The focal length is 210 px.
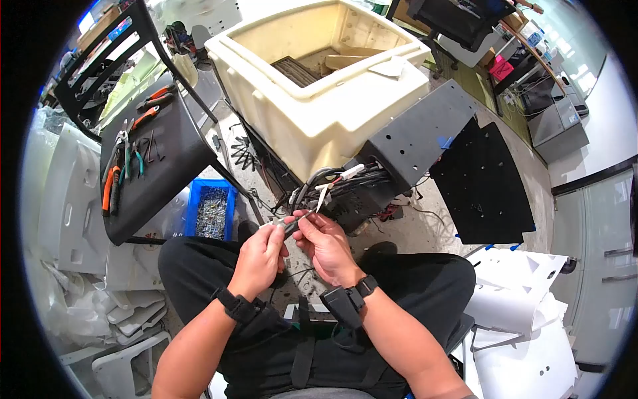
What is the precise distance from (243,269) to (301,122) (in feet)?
0.688

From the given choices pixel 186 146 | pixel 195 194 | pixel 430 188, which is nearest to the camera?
pixel 186 146

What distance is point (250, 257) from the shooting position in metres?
0.260

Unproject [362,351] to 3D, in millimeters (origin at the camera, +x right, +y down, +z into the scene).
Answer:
(52, 257, 307)

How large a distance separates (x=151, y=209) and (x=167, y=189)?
73 mm

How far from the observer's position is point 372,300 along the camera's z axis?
0.926 ft

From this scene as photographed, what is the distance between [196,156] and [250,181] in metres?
0.447

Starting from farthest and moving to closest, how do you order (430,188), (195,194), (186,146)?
(430,188), (195,194), (186,146)

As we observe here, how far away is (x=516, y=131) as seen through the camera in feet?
4.127

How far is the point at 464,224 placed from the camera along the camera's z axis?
0.529m

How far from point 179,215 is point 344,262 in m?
0.713

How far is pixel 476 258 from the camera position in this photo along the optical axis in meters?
0.814

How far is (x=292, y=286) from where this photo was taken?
0.751 metres

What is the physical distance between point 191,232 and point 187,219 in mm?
55

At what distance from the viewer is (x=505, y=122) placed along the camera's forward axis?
119.0cm

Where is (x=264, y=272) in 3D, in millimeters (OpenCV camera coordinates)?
(-95, 85, 260)

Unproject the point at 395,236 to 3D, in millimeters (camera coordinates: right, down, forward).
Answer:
(265, 114, 850)

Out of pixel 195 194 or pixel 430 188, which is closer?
pixel 195 194

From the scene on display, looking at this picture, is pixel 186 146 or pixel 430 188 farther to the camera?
pixel 430 188

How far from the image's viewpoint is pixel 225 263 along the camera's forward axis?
36.4 centimetres

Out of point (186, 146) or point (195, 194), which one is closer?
point (186, 146)

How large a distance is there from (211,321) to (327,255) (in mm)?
196

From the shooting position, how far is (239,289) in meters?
0.245
